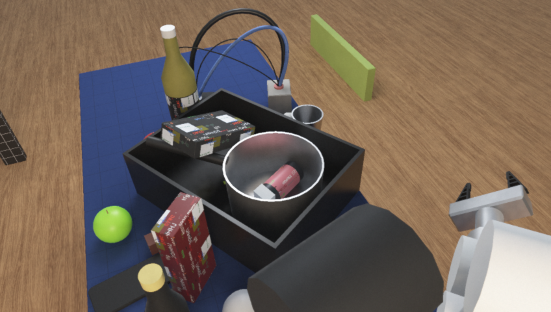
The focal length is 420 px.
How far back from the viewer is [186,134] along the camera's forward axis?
2.704 feet

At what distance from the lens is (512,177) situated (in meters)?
0.766

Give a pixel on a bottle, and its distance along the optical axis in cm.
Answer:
[177,76], 93.5 cm

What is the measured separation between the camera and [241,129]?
90.5 cm

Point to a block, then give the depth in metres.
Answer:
(263, 193), 0.828 metres

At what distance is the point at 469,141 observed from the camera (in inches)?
78.93

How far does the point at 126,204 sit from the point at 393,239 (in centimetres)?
74.0

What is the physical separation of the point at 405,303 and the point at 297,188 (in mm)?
633

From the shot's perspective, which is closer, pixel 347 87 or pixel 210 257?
pixel 210 257

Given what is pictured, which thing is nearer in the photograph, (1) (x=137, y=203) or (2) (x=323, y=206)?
(2) (x=323, y=206)

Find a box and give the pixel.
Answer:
(206, 132)

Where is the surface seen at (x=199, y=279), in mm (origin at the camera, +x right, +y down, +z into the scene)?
(-134, 217, 741)

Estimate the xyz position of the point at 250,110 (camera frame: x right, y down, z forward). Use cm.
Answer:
(-6.0, -11.0, 100.7)

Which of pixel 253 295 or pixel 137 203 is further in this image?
pixel 137 203

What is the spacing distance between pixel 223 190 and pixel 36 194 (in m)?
1.295

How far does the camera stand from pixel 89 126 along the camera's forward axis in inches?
45.02

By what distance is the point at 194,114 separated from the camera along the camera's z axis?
991 millimetres

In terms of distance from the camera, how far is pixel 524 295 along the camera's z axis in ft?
1.090

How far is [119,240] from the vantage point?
83.3 cm

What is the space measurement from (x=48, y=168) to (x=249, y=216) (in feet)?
5.039
